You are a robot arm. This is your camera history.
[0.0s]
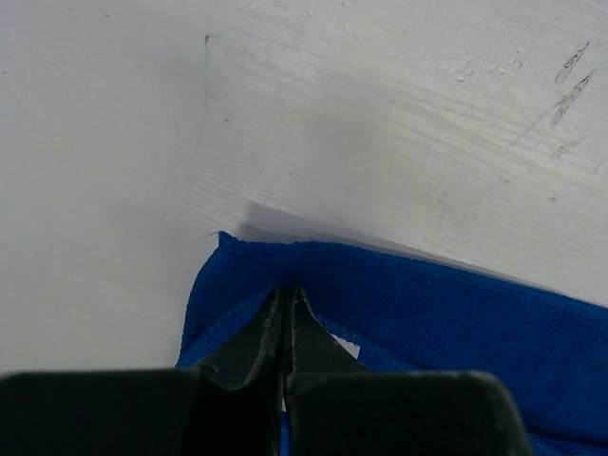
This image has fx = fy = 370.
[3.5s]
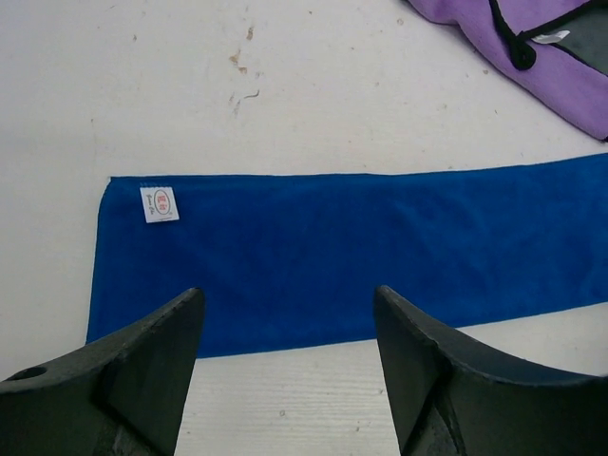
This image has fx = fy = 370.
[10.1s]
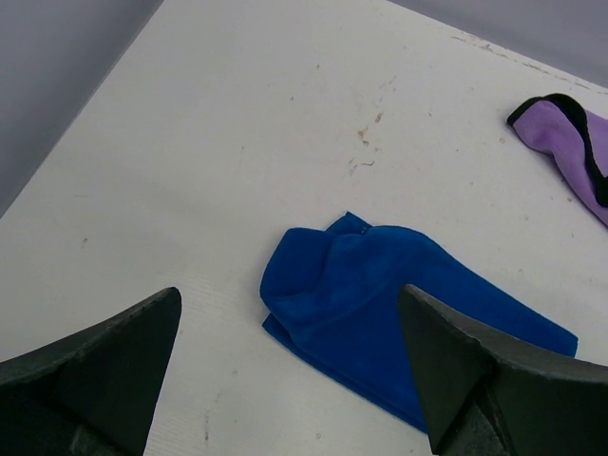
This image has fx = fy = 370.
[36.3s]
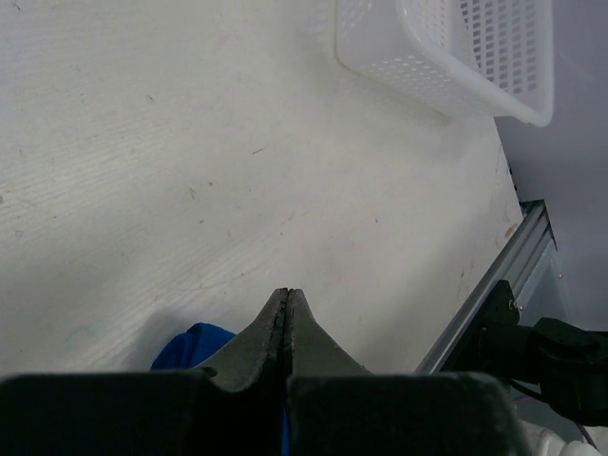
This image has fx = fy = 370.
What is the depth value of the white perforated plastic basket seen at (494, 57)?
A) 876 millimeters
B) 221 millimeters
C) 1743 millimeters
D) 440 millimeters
D)
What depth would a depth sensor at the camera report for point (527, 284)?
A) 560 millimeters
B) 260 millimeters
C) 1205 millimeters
A)
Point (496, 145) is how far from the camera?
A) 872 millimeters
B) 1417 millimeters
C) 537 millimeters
C)
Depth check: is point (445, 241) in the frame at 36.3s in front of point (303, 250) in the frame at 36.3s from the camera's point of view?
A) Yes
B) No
B)
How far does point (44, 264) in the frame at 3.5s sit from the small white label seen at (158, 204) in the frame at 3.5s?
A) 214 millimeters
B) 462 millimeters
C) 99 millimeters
C)
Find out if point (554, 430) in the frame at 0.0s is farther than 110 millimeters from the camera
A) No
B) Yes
B)
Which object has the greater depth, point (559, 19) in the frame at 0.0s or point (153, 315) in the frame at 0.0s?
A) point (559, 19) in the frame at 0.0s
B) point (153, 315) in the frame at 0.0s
B)
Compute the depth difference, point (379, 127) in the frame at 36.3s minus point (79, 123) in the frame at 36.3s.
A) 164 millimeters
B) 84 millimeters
A)
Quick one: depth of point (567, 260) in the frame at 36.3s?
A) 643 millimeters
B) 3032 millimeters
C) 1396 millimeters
A)
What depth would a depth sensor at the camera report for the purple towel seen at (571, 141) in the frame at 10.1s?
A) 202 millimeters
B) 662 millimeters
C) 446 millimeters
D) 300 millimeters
C)
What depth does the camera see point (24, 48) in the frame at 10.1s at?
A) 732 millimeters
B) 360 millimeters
B)
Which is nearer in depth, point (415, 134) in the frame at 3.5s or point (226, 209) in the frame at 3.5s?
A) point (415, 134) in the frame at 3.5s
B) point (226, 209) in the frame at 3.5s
B)
